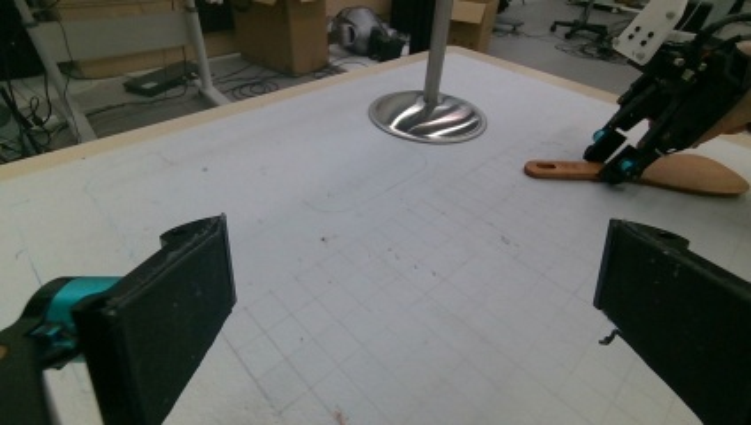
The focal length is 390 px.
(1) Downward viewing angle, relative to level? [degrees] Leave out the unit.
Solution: 39
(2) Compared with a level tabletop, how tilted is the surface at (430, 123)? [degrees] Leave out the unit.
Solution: 3
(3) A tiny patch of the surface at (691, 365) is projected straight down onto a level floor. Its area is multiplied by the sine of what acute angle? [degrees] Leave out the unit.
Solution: 2
